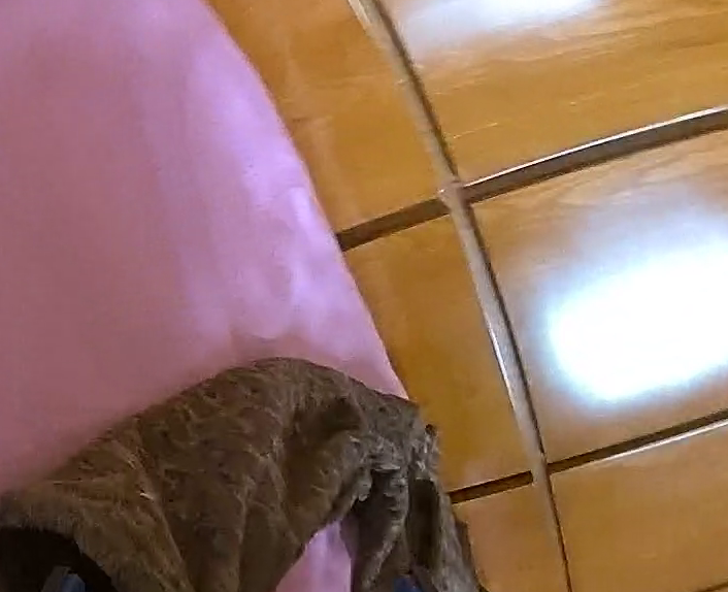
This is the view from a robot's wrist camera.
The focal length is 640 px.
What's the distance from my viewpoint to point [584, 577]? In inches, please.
33.8 in
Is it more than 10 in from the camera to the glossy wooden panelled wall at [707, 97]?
Yep
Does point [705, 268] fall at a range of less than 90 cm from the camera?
Yep
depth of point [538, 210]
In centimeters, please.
62.5 cm
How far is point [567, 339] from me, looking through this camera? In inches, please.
27.2 in
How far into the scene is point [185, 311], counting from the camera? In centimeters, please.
26.6 cm
